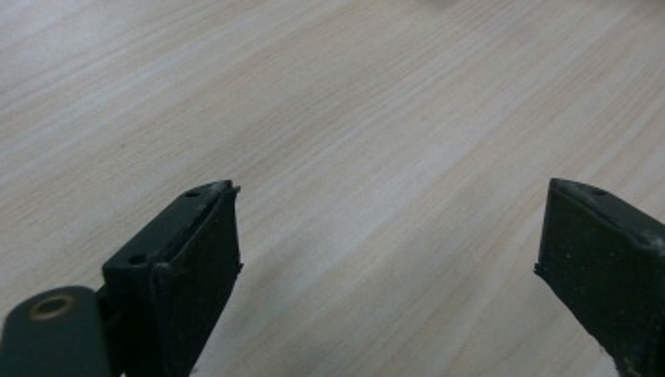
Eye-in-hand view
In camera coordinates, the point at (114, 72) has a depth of 15.6 cm.
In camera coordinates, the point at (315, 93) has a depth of 15.2 cm.
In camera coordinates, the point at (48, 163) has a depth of 14.0 cm.
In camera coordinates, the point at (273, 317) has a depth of 11.9 cm.
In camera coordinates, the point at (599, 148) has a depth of 14.1 cm.
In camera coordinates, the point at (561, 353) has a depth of 11.3 cm.
